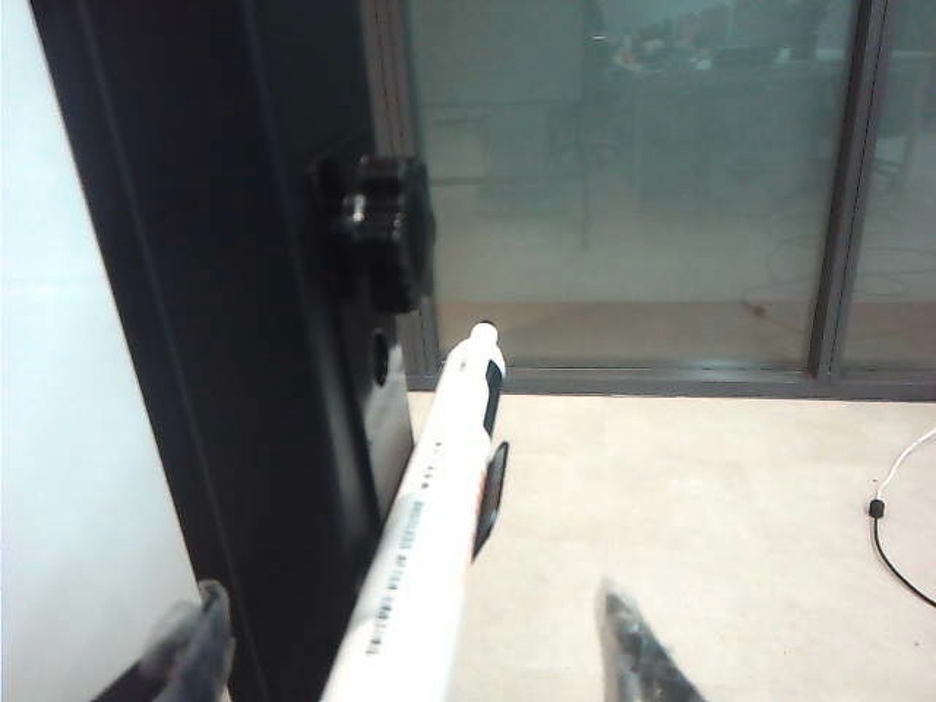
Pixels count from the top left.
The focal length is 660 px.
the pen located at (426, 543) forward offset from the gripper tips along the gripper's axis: 0.6 cm.
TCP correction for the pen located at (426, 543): Right: 0.2 cm; up: 0.7 cm.
